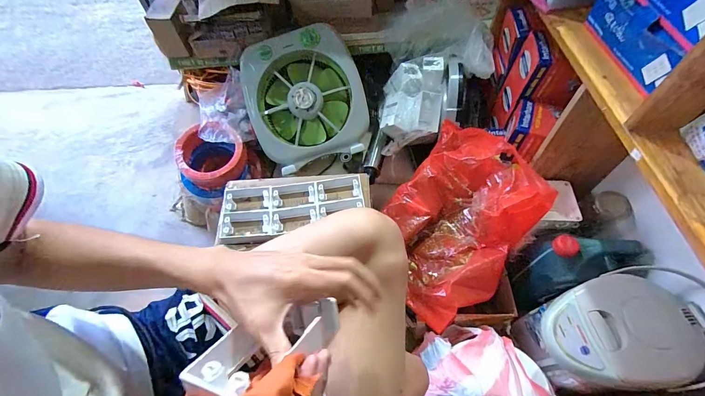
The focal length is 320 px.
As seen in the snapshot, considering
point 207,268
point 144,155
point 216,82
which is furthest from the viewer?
point 144,155

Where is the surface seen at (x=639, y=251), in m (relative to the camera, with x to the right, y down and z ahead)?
(0.594, 0.110, 0.666)

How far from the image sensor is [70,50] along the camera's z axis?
2125 millimetres

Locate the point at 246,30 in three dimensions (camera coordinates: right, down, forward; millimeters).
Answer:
(-335, -531, 1016)

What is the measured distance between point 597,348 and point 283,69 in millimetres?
1055

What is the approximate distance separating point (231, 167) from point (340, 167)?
34.2 centimetres

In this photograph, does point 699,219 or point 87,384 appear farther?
point 699,219

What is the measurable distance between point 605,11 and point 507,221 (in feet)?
1.446

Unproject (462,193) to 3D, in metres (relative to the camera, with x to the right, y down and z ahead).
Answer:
(0.300, -0.013, 0.876)

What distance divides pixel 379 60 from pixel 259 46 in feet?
1.287

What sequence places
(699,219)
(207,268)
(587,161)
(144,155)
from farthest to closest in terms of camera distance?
(144,155) > (587,161) > (699,219) > (207,268)

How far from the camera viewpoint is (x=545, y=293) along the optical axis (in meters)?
0.757

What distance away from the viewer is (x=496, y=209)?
0.738 metres

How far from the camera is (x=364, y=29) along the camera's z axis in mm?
1059

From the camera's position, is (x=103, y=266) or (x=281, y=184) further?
(x=281, y=184)

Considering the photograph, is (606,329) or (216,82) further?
(216,82)

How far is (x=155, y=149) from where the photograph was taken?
4.737ft

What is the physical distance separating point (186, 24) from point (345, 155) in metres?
0.617

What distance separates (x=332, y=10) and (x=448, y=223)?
2.417 feet

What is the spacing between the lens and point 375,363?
1.317ft

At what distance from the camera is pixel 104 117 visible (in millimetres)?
1733

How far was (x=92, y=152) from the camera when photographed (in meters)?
1.494

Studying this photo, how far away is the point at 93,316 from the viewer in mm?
425
